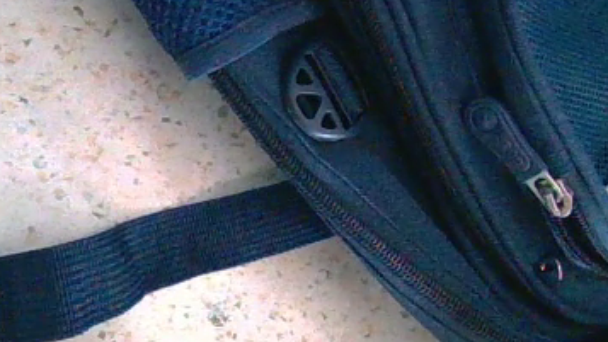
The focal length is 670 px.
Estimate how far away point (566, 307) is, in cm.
24.1
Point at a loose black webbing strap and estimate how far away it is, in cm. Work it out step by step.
Location: (128, 262)
Opposite edges: (121, 223), (141, 299)
Size in pixels = √((141 − 121)² + (299 − 223)²) = 79 px
True size ≈ 2.5 cm
Distance = focal length × true size / size in pixels = 670 × 2.5 / 79 = 21.2 cm
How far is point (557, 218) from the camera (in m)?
0.211
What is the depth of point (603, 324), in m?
0.251
